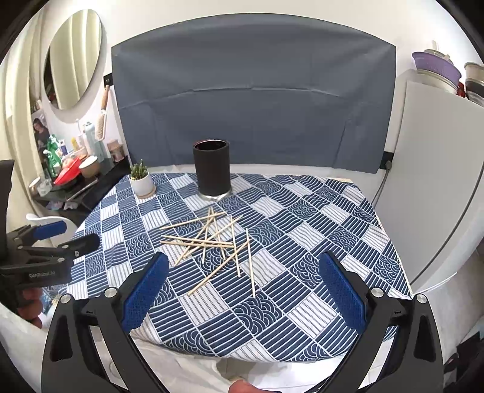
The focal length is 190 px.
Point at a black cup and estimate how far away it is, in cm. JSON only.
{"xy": [210, 153], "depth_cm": 49.0}
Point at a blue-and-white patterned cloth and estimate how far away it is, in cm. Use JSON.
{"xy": [295, 219], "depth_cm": 49.7}
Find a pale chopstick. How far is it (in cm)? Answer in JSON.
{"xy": [202, 283], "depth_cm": 34.6}
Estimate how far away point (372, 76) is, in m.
0.459
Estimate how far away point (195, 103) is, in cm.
61.3
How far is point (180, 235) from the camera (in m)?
0.456
